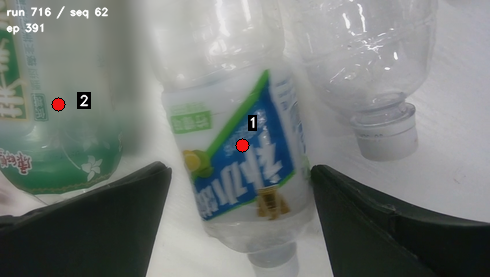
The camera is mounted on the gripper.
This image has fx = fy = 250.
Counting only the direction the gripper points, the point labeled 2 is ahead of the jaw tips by 1.3 cm.
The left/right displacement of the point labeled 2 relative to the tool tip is 9.3 cm left.
